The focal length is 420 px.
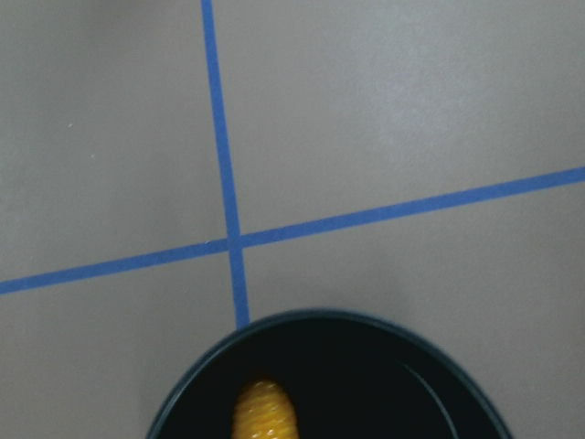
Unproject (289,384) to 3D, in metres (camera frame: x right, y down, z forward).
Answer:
(-0.002, 0.102, 0.258)

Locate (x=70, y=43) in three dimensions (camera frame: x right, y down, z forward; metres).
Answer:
(-0.205, -0.161, 0.388)

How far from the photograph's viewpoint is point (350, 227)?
0.30 m

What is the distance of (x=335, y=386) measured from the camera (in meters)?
0.25

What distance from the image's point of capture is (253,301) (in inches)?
11.42

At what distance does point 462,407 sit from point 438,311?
59 millimetres

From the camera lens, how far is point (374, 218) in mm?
296

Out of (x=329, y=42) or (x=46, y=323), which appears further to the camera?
(x=329, y=42)

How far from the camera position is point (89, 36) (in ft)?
1.27

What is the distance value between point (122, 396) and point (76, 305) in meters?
0.07

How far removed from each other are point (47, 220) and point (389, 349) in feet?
0.90

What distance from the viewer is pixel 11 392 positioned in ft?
0.96

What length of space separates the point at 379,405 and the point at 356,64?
0.25m

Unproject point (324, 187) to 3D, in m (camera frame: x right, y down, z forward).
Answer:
(0.023, -0.023, 0.308)

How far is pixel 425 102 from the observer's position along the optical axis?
0.32 meters

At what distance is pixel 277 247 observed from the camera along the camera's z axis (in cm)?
29.9

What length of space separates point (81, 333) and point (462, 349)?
258mm

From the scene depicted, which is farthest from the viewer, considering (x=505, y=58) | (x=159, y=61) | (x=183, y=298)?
(x=159, y=61)

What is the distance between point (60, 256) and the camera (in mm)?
321

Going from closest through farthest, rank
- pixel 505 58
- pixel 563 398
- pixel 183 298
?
pixel 563 398 < pixel 183 298 < pixel 505 58

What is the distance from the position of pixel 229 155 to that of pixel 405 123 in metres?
0.14

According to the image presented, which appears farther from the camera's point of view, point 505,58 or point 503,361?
point 505,58

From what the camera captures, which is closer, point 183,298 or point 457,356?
point 457,356
